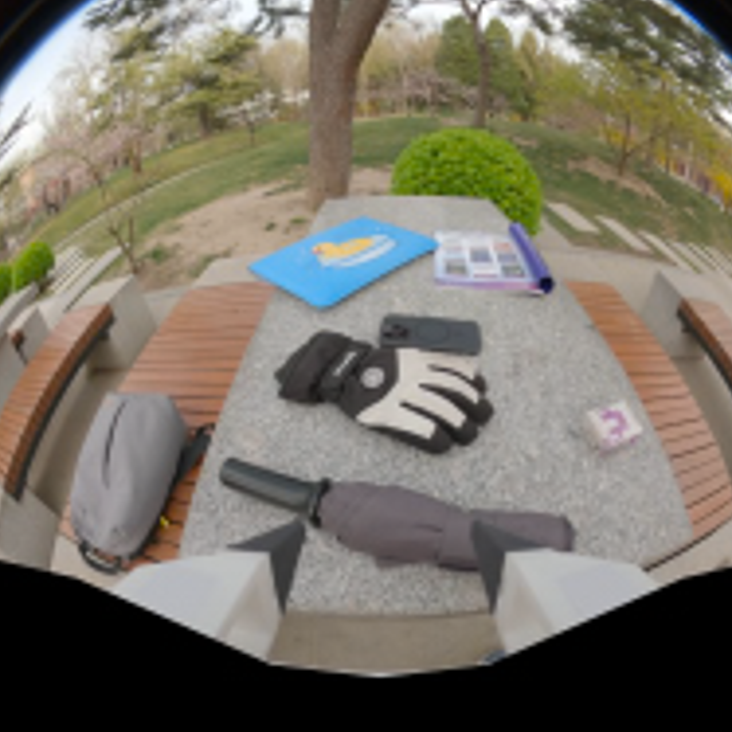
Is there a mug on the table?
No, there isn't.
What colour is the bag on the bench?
The bag is grey.
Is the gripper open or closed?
The gripper is open.
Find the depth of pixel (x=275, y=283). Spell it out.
sixty-three centimetres
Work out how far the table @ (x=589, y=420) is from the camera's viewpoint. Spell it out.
thirty-four centimetres
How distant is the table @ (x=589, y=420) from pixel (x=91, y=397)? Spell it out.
two hundred twenty-one centimetres
